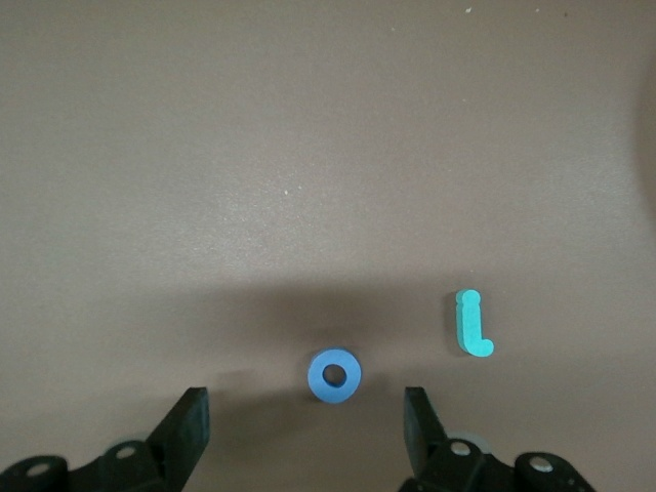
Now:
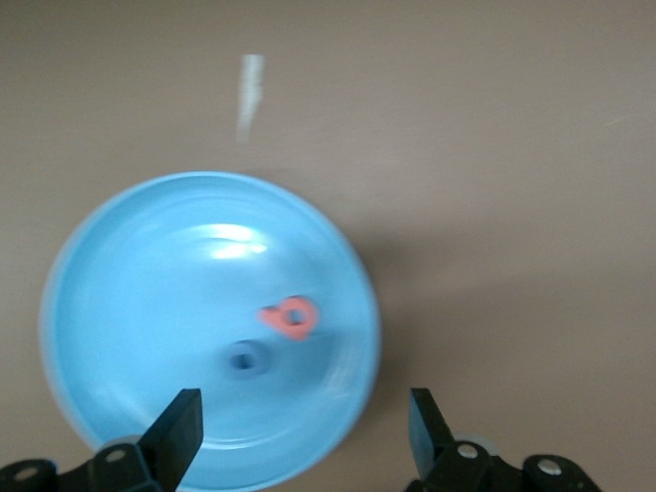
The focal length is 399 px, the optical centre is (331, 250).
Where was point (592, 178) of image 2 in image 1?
[255, 262]
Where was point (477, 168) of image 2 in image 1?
[97, 229]
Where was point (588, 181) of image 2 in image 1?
[250, 265]
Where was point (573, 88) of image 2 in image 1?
[240, 143]
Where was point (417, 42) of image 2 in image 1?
[37, 54]
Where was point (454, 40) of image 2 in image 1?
[89, 60]
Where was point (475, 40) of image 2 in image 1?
[117, 64]
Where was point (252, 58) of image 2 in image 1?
out of view
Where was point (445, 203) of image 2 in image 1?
[44, 270]
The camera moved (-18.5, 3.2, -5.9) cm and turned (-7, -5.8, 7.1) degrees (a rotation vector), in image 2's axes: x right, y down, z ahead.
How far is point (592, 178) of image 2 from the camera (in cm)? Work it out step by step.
Same point in image 1: (255, 262)
Lens distortion: small
Without the rotation = (255, 262) rotated by (7, 5.8, -7.1) degrees = (295, 220)
Shift in x = 295 - 592 = -297 px
Pixels from centre = 295 - 331 = -36 px
Depth = (focal length × move right - pixels from centre × move ahead) / shift = (399 × (-18.5) - (-36) × (-5.9)) / (-297) = (-7381.5 - 212.4) / (-297) = -7593.9 / (-297) = 25.6 cm
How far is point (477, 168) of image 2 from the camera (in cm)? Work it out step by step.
Same point in image 1: (97, 229)
Lens distortion: small
Without the rotation = (97, 229) rotated by (7, 5.8, -7.1) degrees = (143, 208)
Shift in x = 143 - 477 = -334 px
Pixels from centre = 143 - 331 = -188 px
Depth = (focal length × move right - pixels from centre × move ahead) / shift = (399 × (-18.5) - (-188) × (-5.9)) / (-334) = (-7381.5 - 1109.2) / (-334) = -8490.7 / (-334) = 25.4 cm
